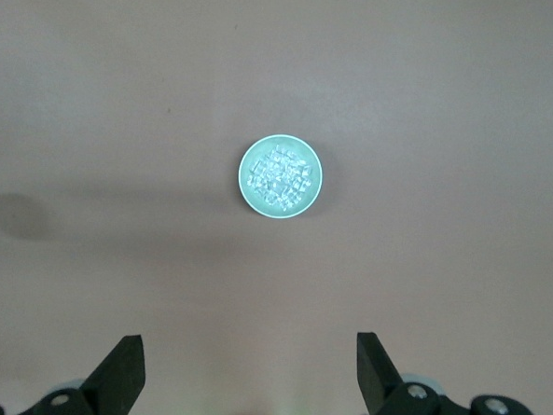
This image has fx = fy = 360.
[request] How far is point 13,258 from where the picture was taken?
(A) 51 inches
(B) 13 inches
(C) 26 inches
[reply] C
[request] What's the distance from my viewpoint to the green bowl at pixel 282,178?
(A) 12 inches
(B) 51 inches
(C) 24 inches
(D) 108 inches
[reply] C
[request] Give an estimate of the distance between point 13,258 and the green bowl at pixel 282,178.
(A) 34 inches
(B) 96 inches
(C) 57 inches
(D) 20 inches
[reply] D
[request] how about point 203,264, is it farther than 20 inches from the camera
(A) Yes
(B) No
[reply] A
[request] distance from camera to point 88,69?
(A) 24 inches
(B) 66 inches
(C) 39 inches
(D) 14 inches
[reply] A
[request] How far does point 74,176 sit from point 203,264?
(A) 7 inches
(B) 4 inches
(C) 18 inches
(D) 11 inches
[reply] D
